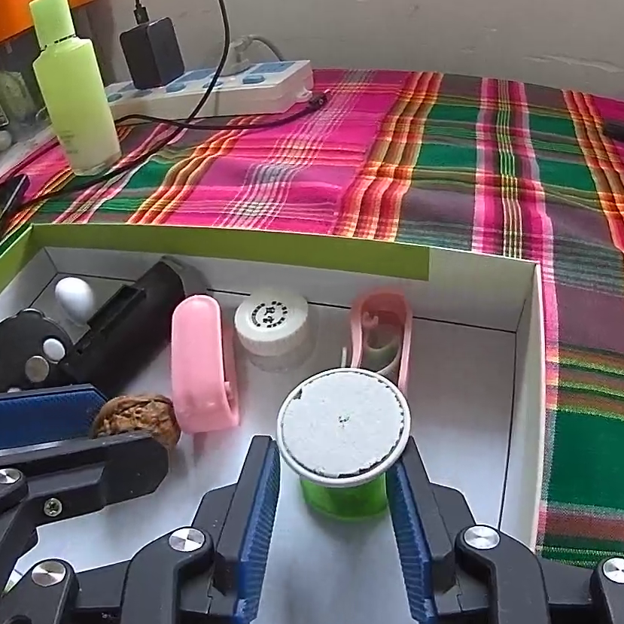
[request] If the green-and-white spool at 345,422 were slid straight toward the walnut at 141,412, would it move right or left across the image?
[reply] left
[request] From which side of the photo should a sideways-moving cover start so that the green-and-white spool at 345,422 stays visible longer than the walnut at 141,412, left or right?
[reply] left
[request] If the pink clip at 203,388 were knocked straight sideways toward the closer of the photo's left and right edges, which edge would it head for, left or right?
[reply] left
